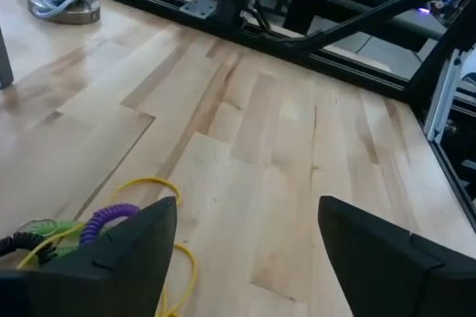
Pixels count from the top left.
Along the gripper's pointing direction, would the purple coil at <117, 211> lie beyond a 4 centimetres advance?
yes
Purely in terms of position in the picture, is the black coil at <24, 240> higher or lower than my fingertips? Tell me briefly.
The black coil at <24, 240> is lower in the picture.
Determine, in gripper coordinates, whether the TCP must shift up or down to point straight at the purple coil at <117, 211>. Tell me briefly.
It's down.
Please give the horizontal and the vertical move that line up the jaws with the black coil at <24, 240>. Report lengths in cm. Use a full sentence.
For the TCP to aim directly at the black coil at <24, 240>, the required in-plane correction is 12.8 centimetres to the left and 5.2 centimetres down.
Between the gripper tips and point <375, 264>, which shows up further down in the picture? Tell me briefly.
Point <375, 264> is further down in the picture.
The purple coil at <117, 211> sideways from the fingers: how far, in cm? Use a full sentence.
I need to move sideways to line up with the purple coil at <117, 211>, and the move is 8.4 centimetres to the left.
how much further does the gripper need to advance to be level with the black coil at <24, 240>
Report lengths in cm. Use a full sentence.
The gripper's remaining advance to be level with the black coil at <24, 240> is 5.0 centimetres.
